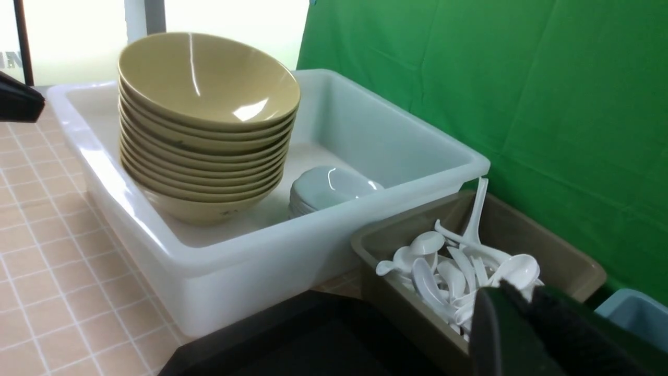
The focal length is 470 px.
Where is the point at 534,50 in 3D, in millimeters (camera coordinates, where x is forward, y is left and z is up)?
(650, -261, 199)

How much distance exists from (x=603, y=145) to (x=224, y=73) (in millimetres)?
511

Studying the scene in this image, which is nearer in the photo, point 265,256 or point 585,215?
point 265,256

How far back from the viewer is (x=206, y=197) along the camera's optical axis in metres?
0.58

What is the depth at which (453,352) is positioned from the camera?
19.27 inches

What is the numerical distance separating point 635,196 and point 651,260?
0.09 metres

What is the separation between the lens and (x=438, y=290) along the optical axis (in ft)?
1.87

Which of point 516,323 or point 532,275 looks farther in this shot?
point 532,275

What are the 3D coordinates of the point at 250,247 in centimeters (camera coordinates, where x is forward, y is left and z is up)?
(44.7, 8.8, -4.8)

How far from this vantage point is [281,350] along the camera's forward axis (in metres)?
0.53

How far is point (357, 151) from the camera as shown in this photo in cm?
90.8

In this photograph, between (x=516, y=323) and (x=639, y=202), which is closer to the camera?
(x=516, y=323)

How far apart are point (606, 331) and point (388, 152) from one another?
767 mm

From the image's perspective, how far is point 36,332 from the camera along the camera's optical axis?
483 millimetres

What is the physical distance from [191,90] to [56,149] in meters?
0.29

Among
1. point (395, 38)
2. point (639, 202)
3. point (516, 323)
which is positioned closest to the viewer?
point (516, 323)

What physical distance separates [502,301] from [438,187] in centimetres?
55.0

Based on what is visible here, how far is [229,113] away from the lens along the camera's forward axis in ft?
2.08

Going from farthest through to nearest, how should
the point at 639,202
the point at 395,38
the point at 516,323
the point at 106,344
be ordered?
the point at 395,38, the point at 639,202, the point at 106,344, the point at 516,323

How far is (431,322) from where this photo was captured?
490 mm

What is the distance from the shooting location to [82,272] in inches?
22.05

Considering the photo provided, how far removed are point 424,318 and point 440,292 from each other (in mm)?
85

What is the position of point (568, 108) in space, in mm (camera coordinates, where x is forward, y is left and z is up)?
(634, -299, 118)
